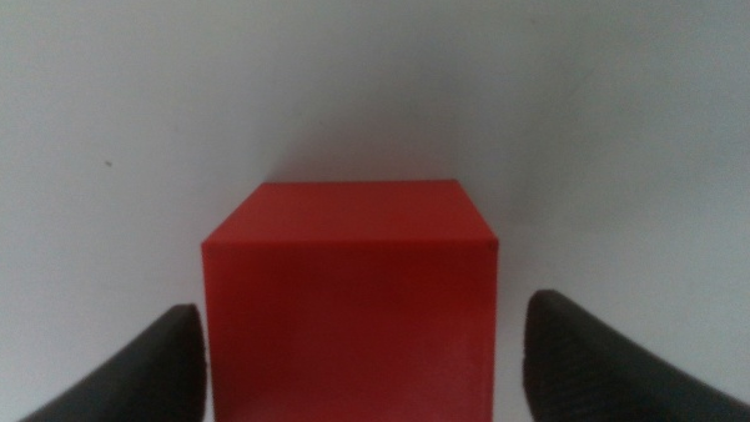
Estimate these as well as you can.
Tell me the horizontal and vertical moves to align the end effector with the red cube near column 352, row 265. Measure in metres. Answer in JSON. Positive means right and down.
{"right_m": -0.005, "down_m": -0.026}
